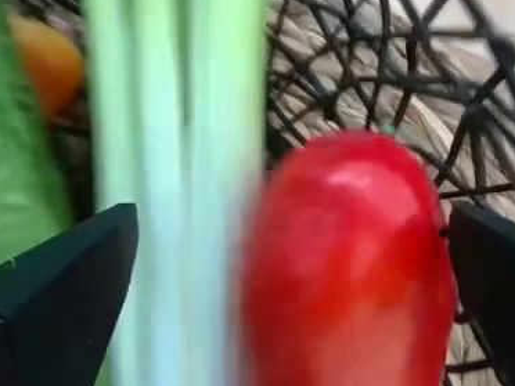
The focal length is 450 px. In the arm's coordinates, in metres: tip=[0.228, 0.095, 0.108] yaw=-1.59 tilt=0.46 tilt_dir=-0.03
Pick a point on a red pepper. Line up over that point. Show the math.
Red pepper: at (352, 266)
Spot straight below the gripper: (303, 231)
Offset right in the picture ≈ 0.011 m
Offset up in the picture ≈ -0.009 m
Picture right, in the arm's axes = (cos(yaw), sin(yaw)) = (cos(-1.59), sin(-1.59)) = (-0.019, -1.000)
Picture up, in the arm's axes = (-sin(yaw), cos(yaw)) = (1.000, -0.019)
Move = offset right · picture right + offset up · picture up = 0.011 · (-0.019, -1.000) + (-0.009) · (1.000, -0.019) = (-0.009, -0.011) m
Target = tip + move = (0.228, 0.095) + (-0.009, -0.011) = (0.219, 0.084) m
Length of the move = √((-0.009)² + (-0.011)²) = 0.014 m
Lined up before moving (within 0.02 m)? 0.014 < 0.02, so yes
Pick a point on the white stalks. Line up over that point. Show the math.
White stalks: at (170, 112)
Spot straight below the gripper: (303, 231)
Offset right in the picture ≈ -0.035 m
Offset up in the picture ≈ 0.031 m
Picture right, in the arm's axes = (cos(yaw), sin(yaw)) = (cos(-1.59), sin(-1.59)) = (-0.019, -1.000)
Picture up, in the arm's axes = (-sin(yaw), cos(yaw)) = (1.000, -0.019)
Move = offset right · picture right + offset up · picture up = -0.035 · (-0.019, -1.000) + 0.031 · (1.000, -0.019) = (0.032, 0.034) m
Target = tip + move = (0.228, 0.095) + (0.032, 0.034) = (0.260, 0.129) m
Length of the move = √(0.032² + 0.034²) = 0.047 m
Lined up before moving (within 0.02 m)? 0.047 ≥ 0.02, so no
